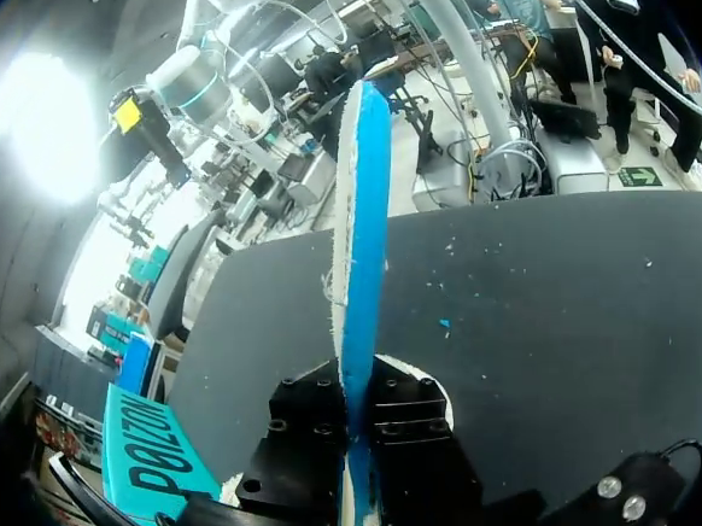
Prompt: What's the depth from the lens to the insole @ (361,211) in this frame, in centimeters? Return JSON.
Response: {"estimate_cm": 7.2}

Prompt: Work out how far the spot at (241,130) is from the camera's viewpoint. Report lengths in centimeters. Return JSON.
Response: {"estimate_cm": 171.9}

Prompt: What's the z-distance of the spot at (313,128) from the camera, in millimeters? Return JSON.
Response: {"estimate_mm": 1919}

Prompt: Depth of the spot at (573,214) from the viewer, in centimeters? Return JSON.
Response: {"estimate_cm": 14.2}

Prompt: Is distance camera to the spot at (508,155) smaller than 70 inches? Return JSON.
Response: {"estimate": true}

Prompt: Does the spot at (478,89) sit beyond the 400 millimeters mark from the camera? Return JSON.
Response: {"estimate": true}

